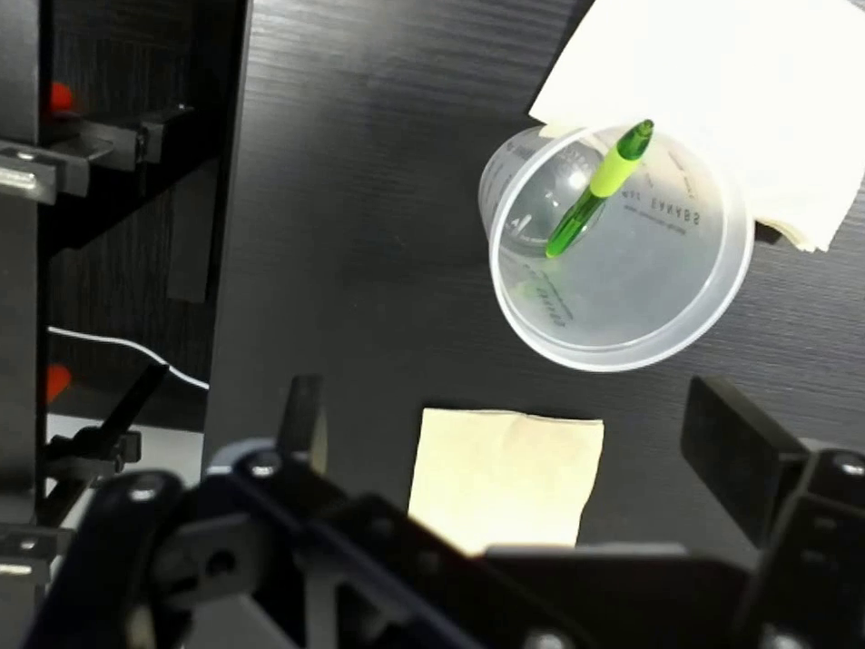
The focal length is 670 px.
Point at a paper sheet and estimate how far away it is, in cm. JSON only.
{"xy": [508, 476], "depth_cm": 39.8}
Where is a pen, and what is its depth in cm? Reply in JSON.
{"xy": [601, 189], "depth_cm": 25.0}
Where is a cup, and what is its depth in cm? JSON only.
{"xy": [608, 358], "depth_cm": 25.1}
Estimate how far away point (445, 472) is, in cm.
39.6
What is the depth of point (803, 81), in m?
0.317
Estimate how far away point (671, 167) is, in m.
0.262
